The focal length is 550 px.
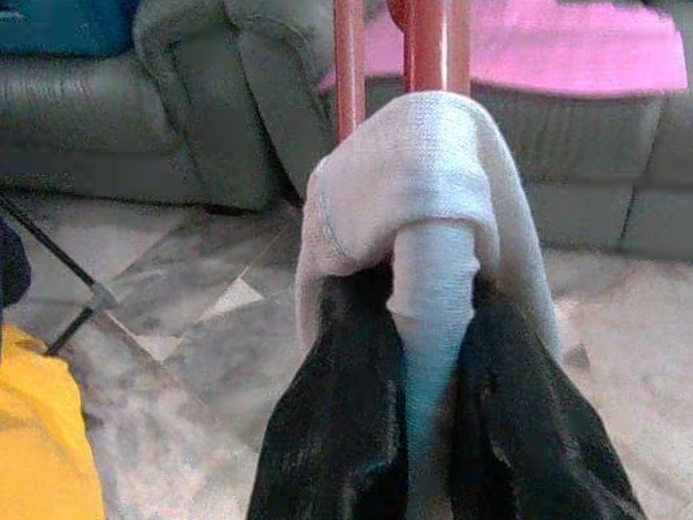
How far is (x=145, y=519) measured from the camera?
2.801 ft

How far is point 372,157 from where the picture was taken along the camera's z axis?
7.7 centimetres

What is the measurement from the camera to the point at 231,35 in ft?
3.323

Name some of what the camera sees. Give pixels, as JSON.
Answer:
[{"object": "hanger", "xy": [429, 3]}]

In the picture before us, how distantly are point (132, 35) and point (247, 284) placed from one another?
55.7 cm

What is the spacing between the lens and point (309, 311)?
98 millimetres

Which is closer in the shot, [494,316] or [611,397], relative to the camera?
[494,316]

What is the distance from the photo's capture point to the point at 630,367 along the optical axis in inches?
35.49

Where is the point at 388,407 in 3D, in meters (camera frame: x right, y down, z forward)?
(0.005, 0.017, 0.061)

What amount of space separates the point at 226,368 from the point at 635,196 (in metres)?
0.805

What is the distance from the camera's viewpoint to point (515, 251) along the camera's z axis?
82 millimetres

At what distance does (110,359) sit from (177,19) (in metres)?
0.666

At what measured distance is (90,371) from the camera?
109.5 centimetres

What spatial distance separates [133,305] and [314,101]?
606 millimetres

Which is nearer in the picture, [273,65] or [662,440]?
[662,440]

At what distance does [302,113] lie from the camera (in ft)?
3.408

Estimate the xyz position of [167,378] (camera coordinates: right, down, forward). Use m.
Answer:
(-0.337, 0.224, 1.050)
